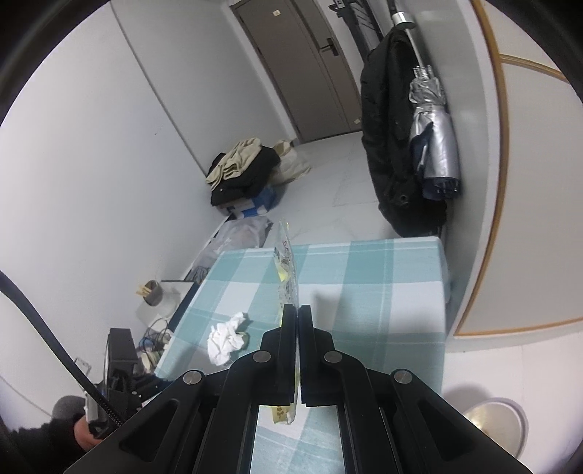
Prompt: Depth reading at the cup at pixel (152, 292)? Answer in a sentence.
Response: The cup at pixel (152, 292) is at a depth of 84.0 cm.

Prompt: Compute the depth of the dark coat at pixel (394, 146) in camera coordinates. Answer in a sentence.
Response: Seen from the camera, the dark coat at pixel (394, 146) lies at a depth of 33.5 cm.

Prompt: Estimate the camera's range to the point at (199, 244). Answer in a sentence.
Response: The point at (199, 244) sits 125.8 cm from the camera.

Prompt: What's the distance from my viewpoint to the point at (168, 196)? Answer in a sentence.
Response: The point at (168, 196) is at a depth of 106.9 cm.

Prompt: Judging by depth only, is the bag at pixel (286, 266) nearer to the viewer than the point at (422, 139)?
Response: Yes.

